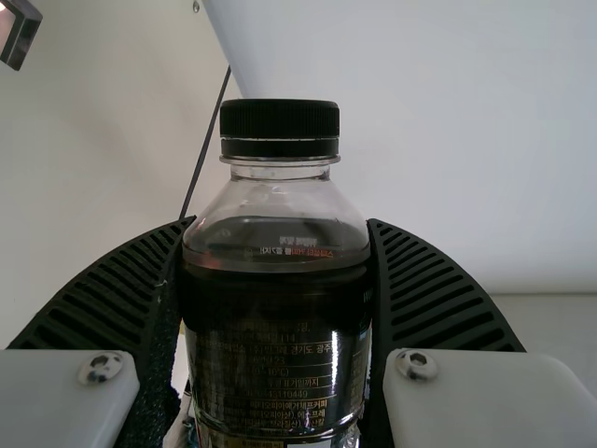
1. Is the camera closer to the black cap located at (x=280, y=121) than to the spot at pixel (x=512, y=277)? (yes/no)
yes
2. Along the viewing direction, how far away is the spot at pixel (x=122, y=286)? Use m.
I'd estimate 0.093m.
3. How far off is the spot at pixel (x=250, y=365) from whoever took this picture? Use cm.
Around 9.9cm.
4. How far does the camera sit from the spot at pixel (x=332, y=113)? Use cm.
The depth is 10.8cm.
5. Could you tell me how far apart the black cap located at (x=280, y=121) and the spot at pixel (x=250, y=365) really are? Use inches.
They're about 2.7in apart.
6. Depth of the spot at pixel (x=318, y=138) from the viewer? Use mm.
Roughly 105mm from the viewpoint.
